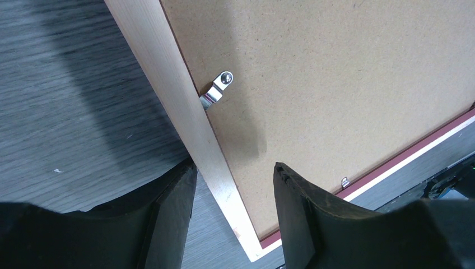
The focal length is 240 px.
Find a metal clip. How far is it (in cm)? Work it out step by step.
Pixel: (217, 89)
Edge pixels: (201, 104), (232, 74)
Apparent span = √((232 − 201)² + (104 − 74)²) = 43 px
Actual span ≈ 2.2 cm
Depth = focal length × actual span / apparent span = 240 × 2.2 / 43 = 12.3 cm
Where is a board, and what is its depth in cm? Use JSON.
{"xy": [336, 84], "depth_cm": 16.3}
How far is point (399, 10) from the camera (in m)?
0.149
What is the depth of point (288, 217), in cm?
10.0
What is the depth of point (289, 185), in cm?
10.2
